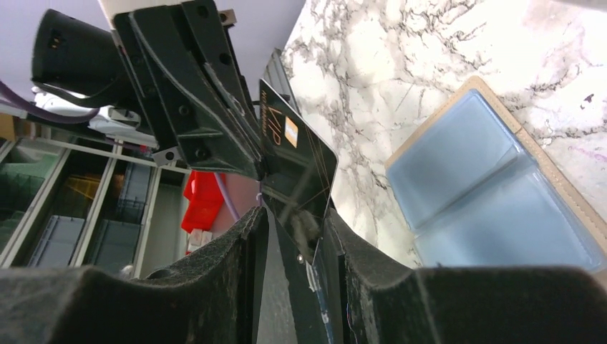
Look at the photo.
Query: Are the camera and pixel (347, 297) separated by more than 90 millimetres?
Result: No.
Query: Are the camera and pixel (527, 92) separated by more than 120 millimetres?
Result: Yes.
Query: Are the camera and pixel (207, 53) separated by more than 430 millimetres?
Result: No.
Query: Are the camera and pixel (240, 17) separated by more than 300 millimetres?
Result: Yes.
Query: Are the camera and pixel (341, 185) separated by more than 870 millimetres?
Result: No.
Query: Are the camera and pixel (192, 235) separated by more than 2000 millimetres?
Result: No.
